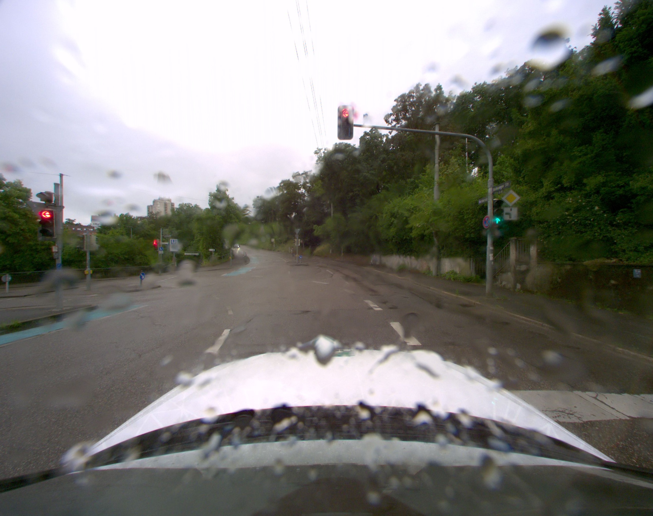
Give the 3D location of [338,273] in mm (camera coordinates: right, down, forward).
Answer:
(545, 1264, 18090)

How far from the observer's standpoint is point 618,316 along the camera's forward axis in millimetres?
5531

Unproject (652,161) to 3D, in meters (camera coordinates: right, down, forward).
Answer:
(7.36, -2.15, 5.59)

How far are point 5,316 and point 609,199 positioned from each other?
17.5 meters

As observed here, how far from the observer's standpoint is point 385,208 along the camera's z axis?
2101 cm

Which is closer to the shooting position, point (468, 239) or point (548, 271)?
point (548, 271)

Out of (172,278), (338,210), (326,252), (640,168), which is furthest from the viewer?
(326,252)

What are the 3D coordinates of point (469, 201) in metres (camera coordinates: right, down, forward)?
(6.32, -2.49, 11.17)

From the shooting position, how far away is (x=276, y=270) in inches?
862

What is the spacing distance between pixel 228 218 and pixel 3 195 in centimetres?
2020

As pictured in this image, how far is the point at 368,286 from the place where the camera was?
38.5 feet

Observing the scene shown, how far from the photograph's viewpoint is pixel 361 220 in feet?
86.2

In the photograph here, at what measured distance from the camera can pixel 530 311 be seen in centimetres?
629

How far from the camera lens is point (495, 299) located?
761 centimetres

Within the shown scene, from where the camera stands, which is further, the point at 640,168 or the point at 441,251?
the point at 441,251

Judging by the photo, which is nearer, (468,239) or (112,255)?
(468,239)

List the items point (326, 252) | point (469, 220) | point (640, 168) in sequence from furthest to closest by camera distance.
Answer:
point (326, 252) → point (469, 220) → point (640, 168)

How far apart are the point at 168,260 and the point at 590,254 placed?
120 feet

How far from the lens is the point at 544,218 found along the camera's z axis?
26.8 ft

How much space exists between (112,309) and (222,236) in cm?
2714

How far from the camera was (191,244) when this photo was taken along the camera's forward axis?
6694 centimetres

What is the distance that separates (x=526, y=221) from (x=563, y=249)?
368 cm

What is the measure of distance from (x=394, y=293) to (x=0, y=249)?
33.7m
